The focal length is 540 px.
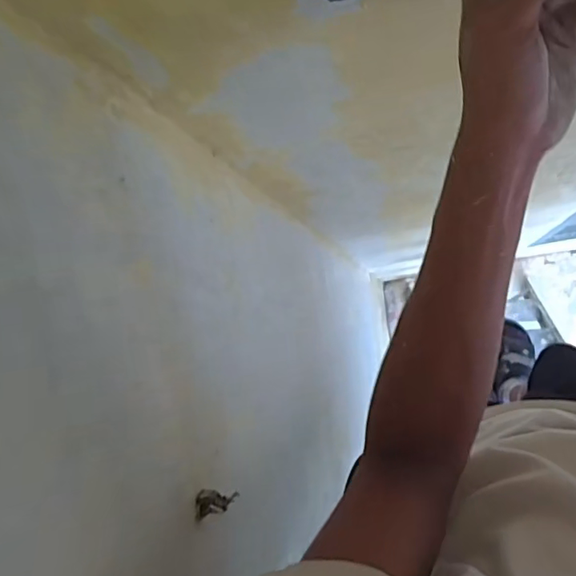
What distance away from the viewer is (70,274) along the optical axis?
0.279 metres

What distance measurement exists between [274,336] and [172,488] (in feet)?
0.860

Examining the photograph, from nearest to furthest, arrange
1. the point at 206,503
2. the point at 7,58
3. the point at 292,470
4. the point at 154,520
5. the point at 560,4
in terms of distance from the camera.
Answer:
the point at 560,4 → the point at 7,58 → the point at 154,520 → the point at 206,503 → the point at 292,470

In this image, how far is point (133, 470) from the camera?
0.313 m

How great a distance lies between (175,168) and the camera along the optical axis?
41.2cm

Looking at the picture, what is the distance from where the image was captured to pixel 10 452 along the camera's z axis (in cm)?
23.3

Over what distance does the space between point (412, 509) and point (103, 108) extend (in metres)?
0.290

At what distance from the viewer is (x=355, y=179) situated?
62.3 centimetres

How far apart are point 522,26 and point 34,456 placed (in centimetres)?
26.5

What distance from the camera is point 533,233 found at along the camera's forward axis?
4.710 feet

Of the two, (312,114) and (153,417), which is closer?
(153,417)

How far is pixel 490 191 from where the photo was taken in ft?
0.844

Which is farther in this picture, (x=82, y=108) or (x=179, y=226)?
(x=179, y=226)

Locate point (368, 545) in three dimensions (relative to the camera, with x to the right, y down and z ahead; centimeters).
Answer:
(4.7, 13.8, 30.1)

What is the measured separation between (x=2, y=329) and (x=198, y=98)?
208 mm

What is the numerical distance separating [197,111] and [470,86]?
0.713ft

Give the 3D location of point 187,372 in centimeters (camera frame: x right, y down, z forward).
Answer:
(-6.2, 5.4, 38.7)

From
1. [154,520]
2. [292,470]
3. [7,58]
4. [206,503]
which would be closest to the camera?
[7,58]

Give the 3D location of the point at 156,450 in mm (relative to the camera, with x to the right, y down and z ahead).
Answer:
(-70, 92, 338)

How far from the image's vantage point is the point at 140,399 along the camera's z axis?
0.328m

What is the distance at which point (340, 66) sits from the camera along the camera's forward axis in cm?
34.8

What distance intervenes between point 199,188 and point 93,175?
14.8cm
